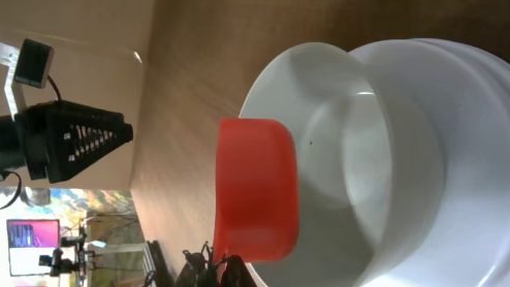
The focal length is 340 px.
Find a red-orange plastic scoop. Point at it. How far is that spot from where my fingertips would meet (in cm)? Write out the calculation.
Where the fingertips would meet: at (220, 271), depth: about 9.5 cm
Red-orange plastic scoop: at (257, 218), depth: about 11.4 cm
Forward = object depth - fingertip depth = 11.4 - 9.5 = 1.9 cm
Right of the fingertips: about 1.3 cm
Down from the fingertips: about -1.1 cm
Total distance = sqrt(forward^2 + right^2 + down^2) = sqrt(1.9^2 + 1.3^2 + (-1.1)^2) = 2.6 cm
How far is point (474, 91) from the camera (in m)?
0.13
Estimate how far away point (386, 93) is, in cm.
12.3
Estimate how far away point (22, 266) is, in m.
2.44
